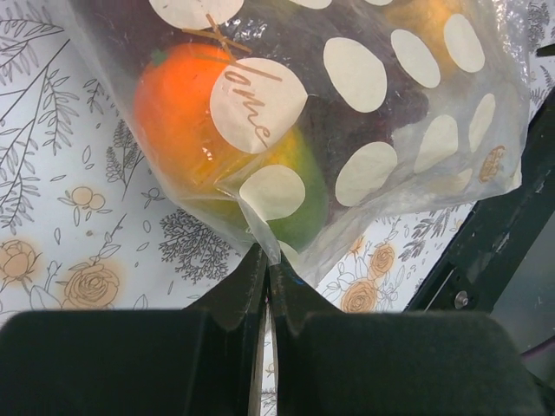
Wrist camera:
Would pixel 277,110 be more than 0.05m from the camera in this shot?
yep
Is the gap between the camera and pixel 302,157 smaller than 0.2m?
yep
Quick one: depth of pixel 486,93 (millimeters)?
about 175mm
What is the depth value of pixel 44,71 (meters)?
about 0.163m
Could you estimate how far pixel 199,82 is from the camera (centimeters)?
about 10.3cm
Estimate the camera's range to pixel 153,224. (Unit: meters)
about 0.199m
